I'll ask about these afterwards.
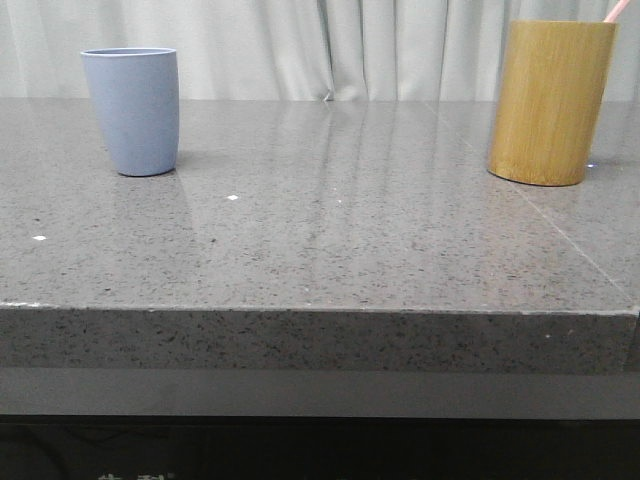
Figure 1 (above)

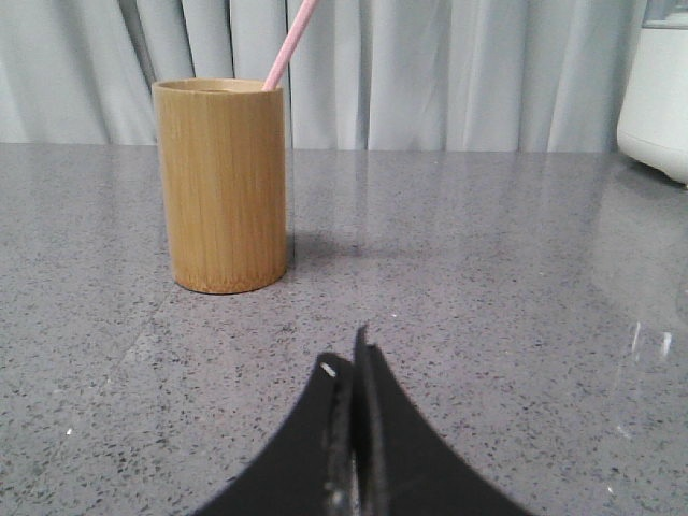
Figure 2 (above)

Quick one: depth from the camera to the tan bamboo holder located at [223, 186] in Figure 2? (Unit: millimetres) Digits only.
325
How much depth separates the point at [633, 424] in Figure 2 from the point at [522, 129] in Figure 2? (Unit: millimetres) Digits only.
510
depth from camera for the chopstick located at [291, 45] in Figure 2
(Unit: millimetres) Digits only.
321
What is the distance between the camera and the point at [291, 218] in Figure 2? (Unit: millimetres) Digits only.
494
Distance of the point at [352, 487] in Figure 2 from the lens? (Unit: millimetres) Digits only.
97
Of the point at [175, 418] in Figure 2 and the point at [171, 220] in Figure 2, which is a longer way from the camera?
point at [171, 220] in Figure 2
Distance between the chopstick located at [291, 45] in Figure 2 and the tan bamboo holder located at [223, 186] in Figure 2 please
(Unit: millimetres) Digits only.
95
